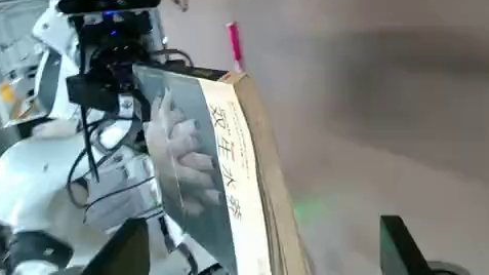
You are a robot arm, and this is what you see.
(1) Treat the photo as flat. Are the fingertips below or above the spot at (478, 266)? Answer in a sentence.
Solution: The fingertips appear above the spot at (478, 266) in the photo.
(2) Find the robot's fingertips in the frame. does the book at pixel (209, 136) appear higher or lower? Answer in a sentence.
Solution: In the frame, the book at pixel (209, 136) appears higher than the robot's fingertips.
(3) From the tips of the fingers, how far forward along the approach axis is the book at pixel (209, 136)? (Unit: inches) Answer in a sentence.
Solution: The forward distance from the fingertips along the gripper's axis to the book at pixel (209, 136) is 5.8 in.
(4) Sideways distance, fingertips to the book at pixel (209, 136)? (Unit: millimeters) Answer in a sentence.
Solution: The lateral shift required before the jaws line up with the book at pixel (209, 136) is 53 mm to the left.
